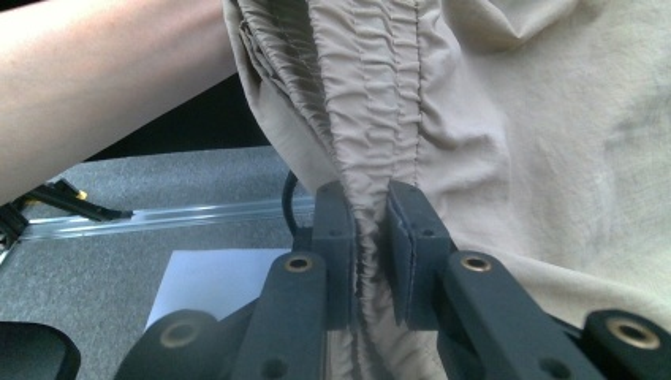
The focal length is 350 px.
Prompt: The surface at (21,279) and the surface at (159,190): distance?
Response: 1.5 feet

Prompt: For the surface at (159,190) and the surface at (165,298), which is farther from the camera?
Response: The surface at (159,190)

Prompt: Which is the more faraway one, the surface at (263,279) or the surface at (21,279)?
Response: The surface at (21,279)

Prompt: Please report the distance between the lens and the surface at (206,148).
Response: 4.1 feet

